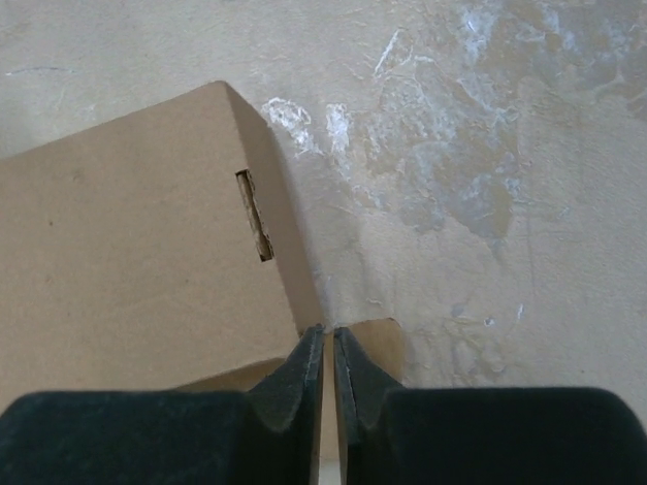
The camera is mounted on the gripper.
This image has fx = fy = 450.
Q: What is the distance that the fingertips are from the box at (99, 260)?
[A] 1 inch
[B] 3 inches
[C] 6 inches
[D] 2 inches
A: [B]
